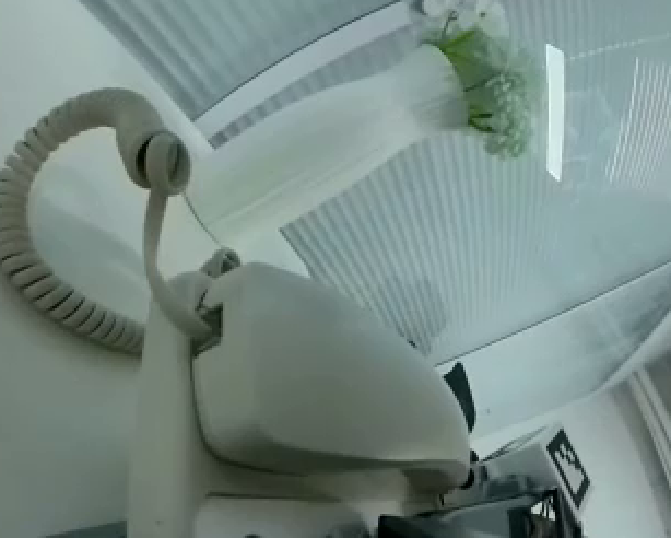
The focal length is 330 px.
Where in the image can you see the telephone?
(285,383)

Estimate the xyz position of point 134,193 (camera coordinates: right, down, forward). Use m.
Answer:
(-0.130, -0.057, 0.201)

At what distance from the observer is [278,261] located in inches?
16.60

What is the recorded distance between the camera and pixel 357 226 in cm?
58.7

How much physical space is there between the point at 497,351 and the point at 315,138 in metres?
1.146

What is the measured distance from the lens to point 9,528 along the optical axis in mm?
47

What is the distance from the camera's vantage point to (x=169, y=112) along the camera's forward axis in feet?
1.068

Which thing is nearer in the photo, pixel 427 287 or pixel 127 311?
pixel 127 311

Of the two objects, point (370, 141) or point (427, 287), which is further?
point (427, 287)

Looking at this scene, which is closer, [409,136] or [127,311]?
[127,311]

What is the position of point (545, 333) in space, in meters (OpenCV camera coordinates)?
(0.780, 0.197, 1.136)

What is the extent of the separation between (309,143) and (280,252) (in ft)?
0.738

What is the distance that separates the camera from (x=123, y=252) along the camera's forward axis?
166 millimetres

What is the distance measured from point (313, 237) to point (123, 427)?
1.590 ft

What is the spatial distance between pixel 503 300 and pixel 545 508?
0.825m

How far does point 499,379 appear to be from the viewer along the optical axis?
141.7cm

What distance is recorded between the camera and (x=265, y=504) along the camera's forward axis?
0.176 feet

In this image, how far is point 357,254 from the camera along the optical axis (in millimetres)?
636
